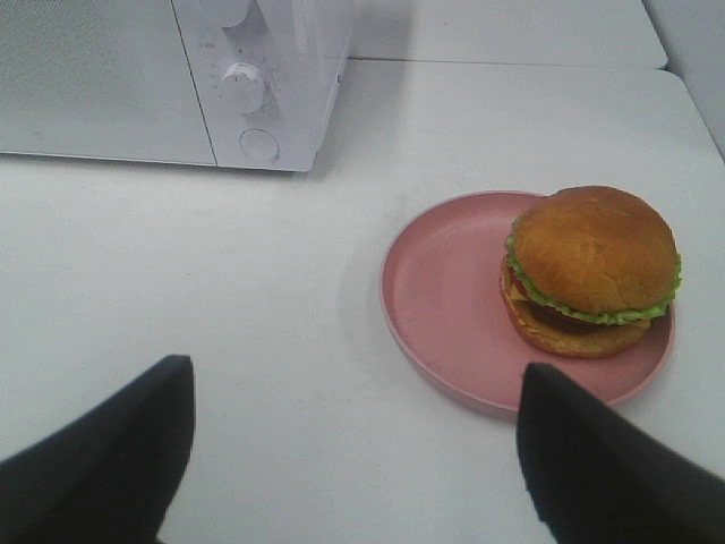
Report the depth value at the burger located at (591, 271). No need to be exact. Answer in a sentence.
Answer:
The picture puts the burger located at (591, 271) at a depth of 35 cm.
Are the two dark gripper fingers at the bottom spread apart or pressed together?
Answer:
The two gripper fingers are spread apart.
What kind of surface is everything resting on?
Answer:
Everything is resting on a smooth, pale white or light grey surface.
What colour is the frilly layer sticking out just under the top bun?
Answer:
Green
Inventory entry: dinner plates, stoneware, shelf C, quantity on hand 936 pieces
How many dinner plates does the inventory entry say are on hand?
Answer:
The entry lists 936 pieces on hand.
